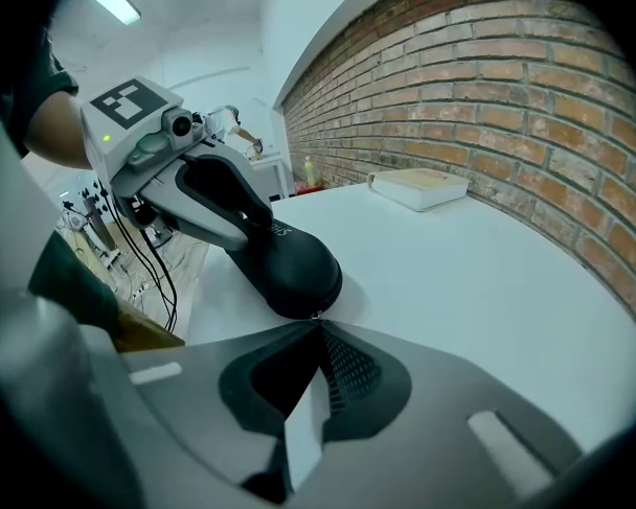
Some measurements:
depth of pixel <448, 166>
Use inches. around 13 inches
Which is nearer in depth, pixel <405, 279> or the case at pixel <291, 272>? the case at pixel <291, 272>
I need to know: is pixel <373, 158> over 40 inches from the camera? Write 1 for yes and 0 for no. 0
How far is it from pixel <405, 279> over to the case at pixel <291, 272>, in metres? around 0.12 metres
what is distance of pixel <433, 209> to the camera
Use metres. around 0.26 metres
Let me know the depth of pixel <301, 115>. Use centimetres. around 117 centimetres
